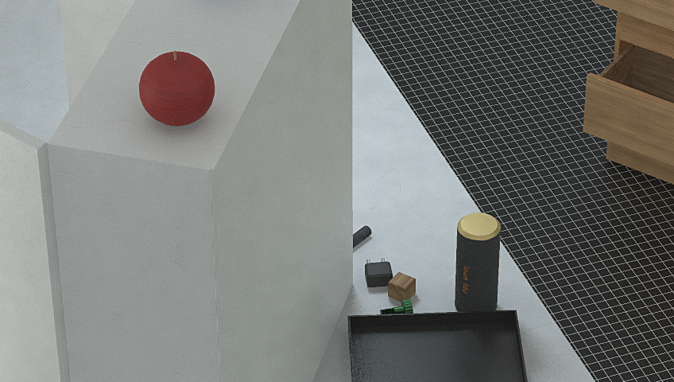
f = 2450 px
### Check whether the can @ (477, 263) measures more than 0.1 meters from side to side. Reply YES or NO.
NO

### Could you tell me whether the block @ (401, 286) would fit into a gap 0.02 meters wide? Reply YES or NO.
NO

### I want to know how far the block @ (401, 286) is from the camera. Tell me briefly.
Roughly 3.1 meters from the viewpoint.

